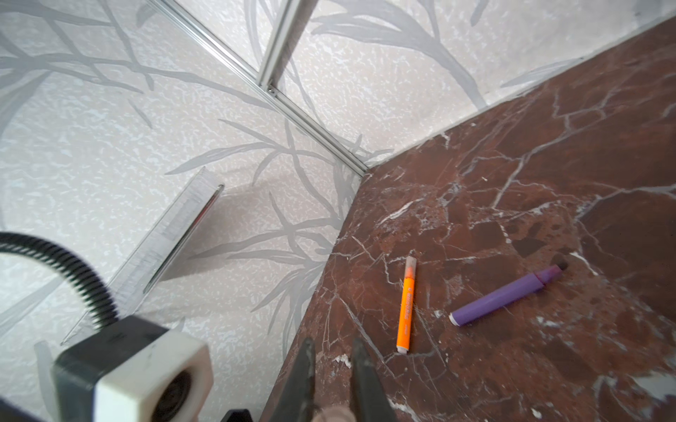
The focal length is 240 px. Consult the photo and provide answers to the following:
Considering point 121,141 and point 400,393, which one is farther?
point 121,141

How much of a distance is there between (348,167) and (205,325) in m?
0.58

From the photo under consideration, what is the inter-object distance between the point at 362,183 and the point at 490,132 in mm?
382

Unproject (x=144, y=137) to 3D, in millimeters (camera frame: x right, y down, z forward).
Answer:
(-431, -166, 555)

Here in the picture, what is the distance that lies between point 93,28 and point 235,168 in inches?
16.13

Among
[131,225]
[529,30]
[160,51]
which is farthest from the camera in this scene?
[160,51]

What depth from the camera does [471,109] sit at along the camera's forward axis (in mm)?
489

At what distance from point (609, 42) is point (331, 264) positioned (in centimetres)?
60.0

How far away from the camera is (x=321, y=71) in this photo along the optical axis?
58.0cm

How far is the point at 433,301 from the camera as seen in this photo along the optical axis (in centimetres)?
32.7

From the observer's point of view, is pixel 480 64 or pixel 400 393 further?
pixel 480 64

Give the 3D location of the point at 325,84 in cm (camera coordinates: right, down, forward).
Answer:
(-0.9, -30.6, 60.6)

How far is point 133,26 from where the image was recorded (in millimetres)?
572

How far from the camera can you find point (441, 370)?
273 mm

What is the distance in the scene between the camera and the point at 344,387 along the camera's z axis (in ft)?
0.22

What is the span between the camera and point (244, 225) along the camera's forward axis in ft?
2.08

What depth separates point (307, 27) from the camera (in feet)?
1.65
